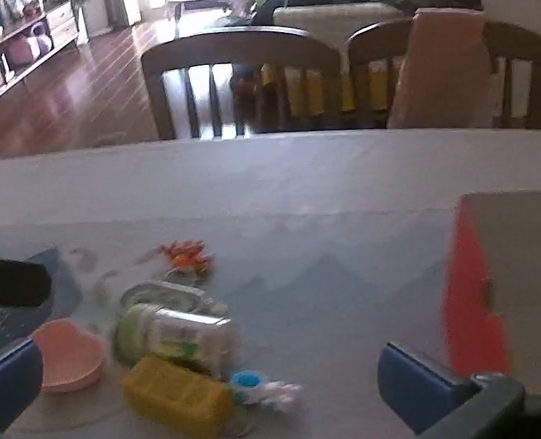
[INFO] the surface at [394, 72] distance from lens (mm): 1030
[INFO] the surface at [128, 17] distance from lens (mm): 4433
[INFO] the surface at [440, 183] distance from lens (mm): 533
